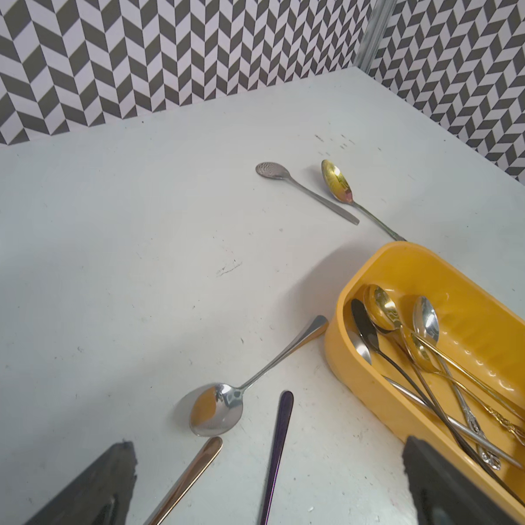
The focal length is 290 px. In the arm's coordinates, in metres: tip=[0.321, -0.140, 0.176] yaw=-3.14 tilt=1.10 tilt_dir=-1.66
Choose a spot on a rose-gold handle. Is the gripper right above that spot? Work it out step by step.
Rose-gold handle: at (190, 477)
Spot straight below the gripper: (220, 483)
Offset right in the image ≈ -0.023 m
Offset up in the image ≈ 0.003 m
Image right, in the arm's axes = (cos(yaw), sin(yaw)) = (cos(-3.14), sin(-3.14)) = (-1.000, -0.002)
Image up, in the arm's axes = (-sin(yaw), cos(yaw)) = (0.002, -1.000)
Move = offset right · image right + offset up · image up = -0.023 · (-1.000, -0.002) + 0.003 · (0.002, -1.000) = (0.023, -0.003) m
Target = tip + move = (0.321, -0.140) + (0.023, -0.003) = (0.344, -0.143) m
Length of the move = √(0.023² + (-0.003)²) = 0.023 m
Lined up (within 0.02 m)? 0.023 ≥ 0.02, so no
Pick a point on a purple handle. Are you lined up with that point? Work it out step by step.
Purple handle: at (277, 455)
Spot straight below the gripper: (220, 483)
Offset right in the image ≈ 0.046 m
Offset up in the image ≈ 0.018 m
Image right, in the arm's axes = (cos(yaw), sin(yaw)) = (cos(-3.14), sin(-3.14)) = (-1.000, -0.002)
Image up, in the arm's axes = (-sin(yaw), cos(yaw)) = (0.002, -1.000)
Move = offset right · image right + offset up · image up = 0.046 · (-1.000, -0.002) + 0.018 · (0.002, -1.000) = (-0.046, -0.018) m
Target = tip + move = (0.321, -0.140) + (-0.046, -0.018) = (0.275, -0.158) m
Length of the move = √((-0.046)² + (-0.018)²) = 0.049 m
Lined up (within 0.02 m)? 0.049 ≥ 0.02, so no
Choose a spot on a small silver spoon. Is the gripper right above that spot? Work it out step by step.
Small silver spoon: at (305, 190)
Spot straight below the gripper: (220, 483)
Offset right in the image ≈ 0.105 m
Offset up in the image ≈ 0.342 m
Image right, in the arm's axes = (cos(yaw), sin(yaw)) = (cos(-3.14), sin(-3.14)) = (-1.000, -0.002)
Image up, in the arm's axes = (-sin(yaw), cos(yaw)) = (0.002, -1.000)
Move = offset right · image right + offset up · image up = 0.105 · (-1.000, -0.002) + 0.342 · (0.002, -1.000) = (-0.104, -0.342) m
Target = tip + move = (0.321, -0.140) + (-0.104, -0.342) = (0.217, -0.482) m
Length of the move = √((-0.104)² + (-0.342)²) = 0.357 m
Lined up (within 0.02 m)? 0.357 ≥ 0.02, so no
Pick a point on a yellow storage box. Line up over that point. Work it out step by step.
Yellow storage box: at (338, 364)
Spot straight below the gripper: (220, 483)
Offset right in the image ≈ 0.099 m
Offset up in the image ≈ 0.084 m
Image right, in the arm's axes = (cos(yaw), sin(yaw)) = (cos(-3.14), sin(-3.14)) = (-1.000, -0.002)
Image up, in the arm's axes = (-sin(yaw), cos(yaw)) = (0.002, -1.000)
Move = offset right · image right + offset up · image up = 0.099 · (-1.000, -0.002) + 0.084 · (0.002, -1.000) = (-0.099, -0.084) m
Target = tip + move = (0.321, -0.140) + (-0.099, -0.084) = (0.222, -0.224) m
Length of the move = √((-0.099)² + (-0.084)²) = 0.130 m
Lined up to begin with (within 0.02 m)? 0.130 ≥ 0.02, so no
